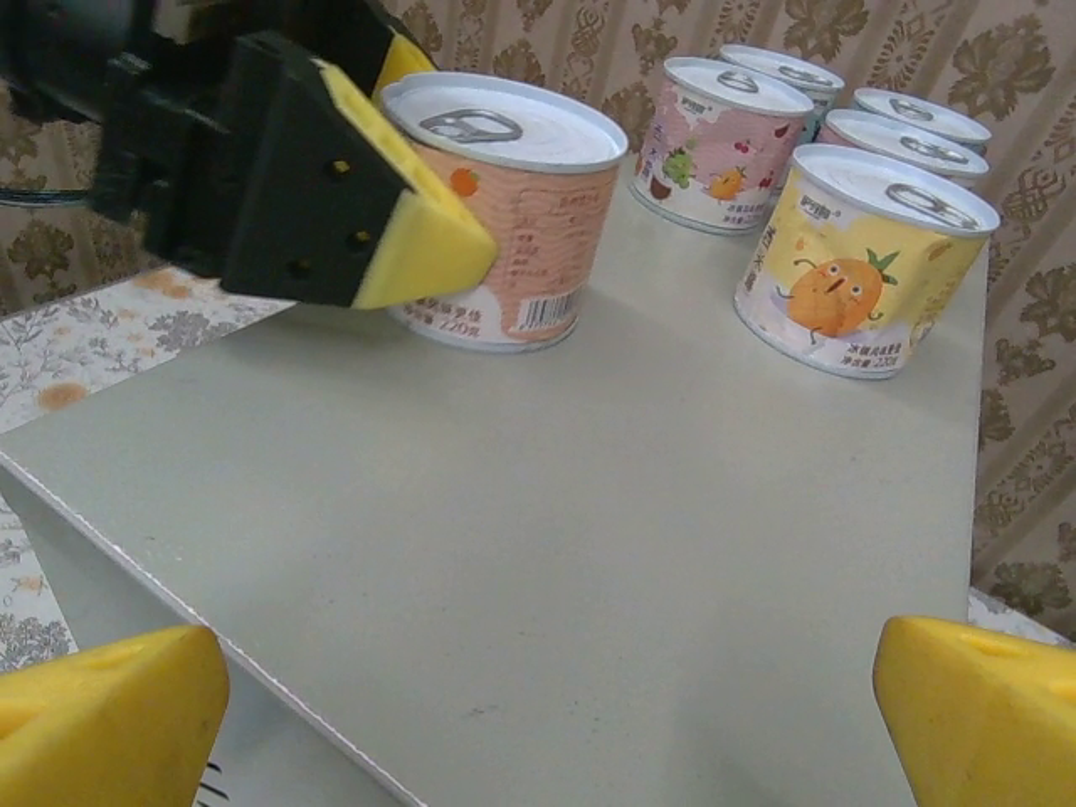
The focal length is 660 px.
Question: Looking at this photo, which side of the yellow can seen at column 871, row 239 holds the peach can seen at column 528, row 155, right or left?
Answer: left

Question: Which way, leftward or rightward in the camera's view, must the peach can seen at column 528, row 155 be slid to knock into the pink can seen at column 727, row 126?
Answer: rightward

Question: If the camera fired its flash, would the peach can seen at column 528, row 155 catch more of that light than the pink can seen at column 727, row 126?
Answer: yes

